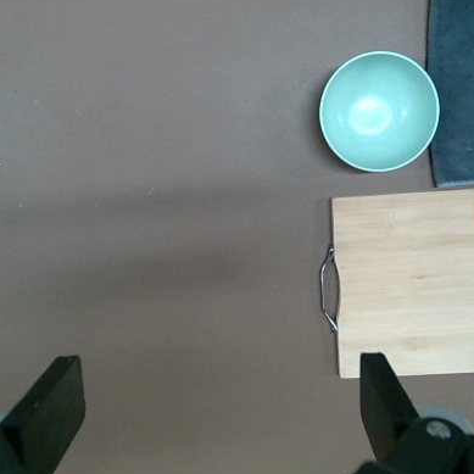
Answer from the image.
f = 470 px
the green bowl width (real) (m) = 0.133
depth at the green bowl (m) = 0.566
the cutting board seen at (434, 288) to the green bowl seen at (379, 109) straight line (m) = 0.233
